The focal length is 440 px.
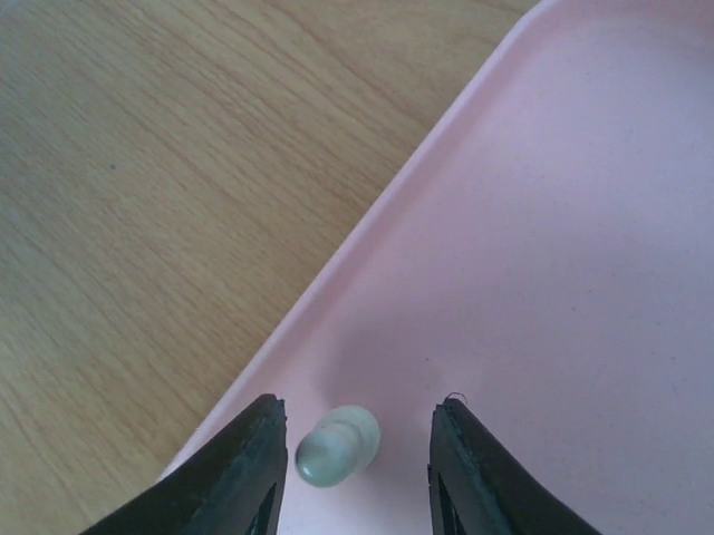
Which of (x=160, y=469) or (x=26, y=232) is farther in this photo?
(x=26, y=232)

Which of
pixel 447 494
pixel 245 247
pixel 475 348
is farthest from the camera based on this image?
pixel 245 247

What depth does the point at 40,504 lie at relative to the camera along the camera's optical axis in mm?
125

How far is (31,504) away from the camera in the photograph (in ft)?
0.411

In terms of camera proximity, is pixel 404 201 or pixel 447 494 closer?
pixel 447 494

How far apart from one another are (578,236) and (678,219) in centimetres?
2.3

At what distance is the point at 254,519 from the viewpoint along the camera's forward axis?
0.078m

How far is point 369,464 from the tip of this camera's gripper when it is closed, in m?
0.018

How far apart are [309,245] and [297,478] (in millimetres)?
61

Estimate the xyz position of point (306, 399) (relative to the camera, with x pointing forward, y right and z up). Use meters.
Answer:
(0.112, -0.013, -0.034)

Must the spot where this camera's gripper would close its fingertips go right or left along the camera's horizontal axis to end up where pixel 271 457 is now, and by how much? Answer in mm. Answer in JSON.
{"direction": "left", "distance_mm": 17}

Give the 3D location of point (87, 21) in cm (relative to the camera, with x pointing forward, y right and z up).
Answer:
(15.6, -9.7, 8.8)

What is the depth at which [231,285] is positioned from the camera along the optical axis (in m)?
0.126

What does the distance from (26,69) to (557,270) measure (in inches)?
7.52

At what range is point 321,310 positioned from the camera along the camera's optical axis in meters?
0.112

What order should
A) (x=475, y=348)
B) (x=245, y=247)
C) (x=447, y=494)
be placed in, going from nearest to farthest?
(x=447, y=494)
(x=475, y=348)
(x=245, y=247)

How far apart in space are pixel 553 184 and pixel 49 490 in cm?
16.4

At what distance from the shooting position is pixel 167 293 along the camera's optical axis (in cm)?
12.9

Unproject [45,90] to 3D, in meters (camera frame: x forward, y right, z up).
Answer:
(0.154, -0.111, 0.063)

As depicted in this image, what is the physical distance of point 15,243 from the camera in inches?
5.66

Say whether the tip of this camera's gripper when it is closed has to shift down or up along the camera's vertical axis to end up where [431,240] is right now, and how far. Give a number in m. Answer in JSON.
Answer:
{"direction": "up", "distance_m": 0.041}

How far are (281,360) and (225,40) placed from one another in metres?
0.106

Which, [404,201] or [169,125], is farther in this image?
[169,125]

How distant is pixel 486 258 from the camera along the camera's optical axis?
0.361 ft

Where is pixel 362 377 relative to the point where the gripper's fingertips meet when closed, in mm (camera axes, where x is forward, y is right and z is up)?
(15, 0, 6)

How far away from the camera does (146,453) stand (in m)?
0.121

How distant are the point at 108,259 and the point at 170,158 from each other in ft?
0.121
